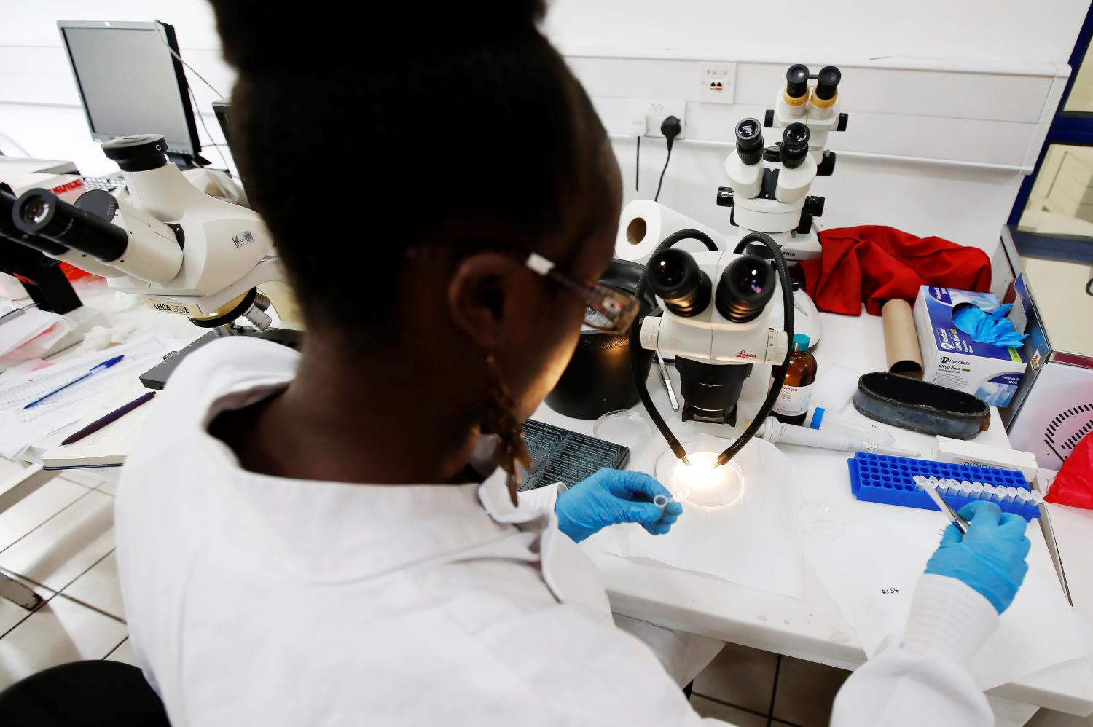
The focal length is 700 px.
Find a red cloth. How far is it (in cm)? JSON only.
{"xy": [887, 266], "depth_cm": 112.8}
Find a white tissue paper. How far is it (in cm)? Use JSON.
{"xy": [731, 527], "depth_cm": 75.5}
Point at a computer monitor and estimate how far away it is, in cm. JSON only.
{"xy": [131, 81], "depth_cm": 135.6}
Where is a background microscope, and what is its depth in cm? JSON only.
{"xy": [787, 173], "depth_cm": 96.6}
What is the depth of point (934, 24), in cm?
113.4
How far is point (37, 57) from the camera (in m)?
1.92
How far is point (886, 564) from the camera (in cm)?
72.2
